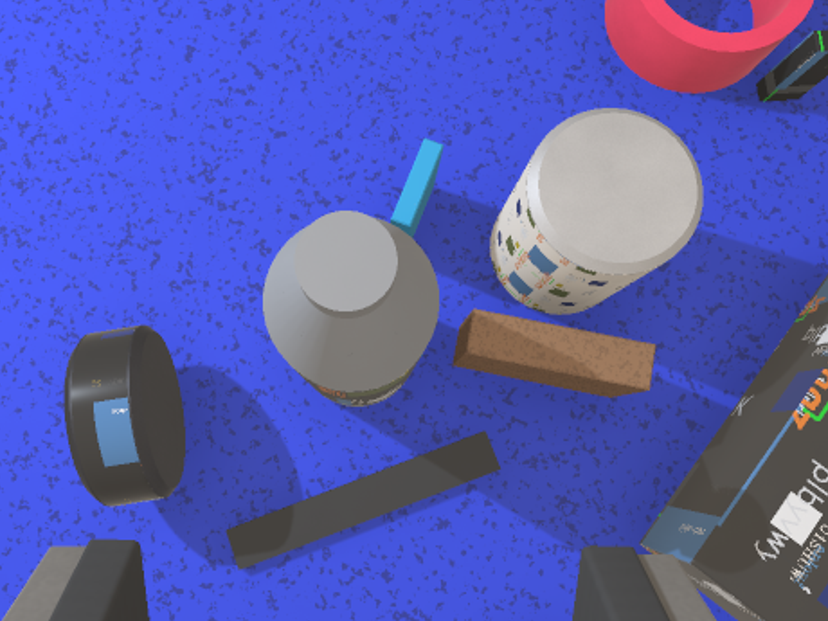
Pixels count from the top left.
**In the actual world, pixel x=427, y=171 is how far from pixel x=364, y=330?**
149 mm

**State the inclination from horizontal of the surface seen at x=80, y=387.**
16 deg

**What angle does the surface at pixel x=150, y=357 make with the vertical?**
1 deg

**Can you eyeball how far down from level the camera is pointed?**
80 deg

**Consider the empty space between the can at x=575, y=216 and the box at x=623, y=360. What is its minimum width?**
16 mm

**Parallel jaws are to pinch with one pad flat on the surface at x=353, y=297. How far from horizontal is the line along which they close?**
89 deg

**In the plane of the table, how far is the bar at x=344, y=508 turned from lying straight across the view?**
21 deg

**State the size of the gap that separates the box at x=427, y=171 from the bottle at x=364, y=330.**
24 mm

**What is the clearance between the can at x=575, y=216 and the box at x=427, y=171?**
39 mm

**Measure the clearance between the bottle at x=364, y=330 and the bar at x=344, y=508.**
34 mm

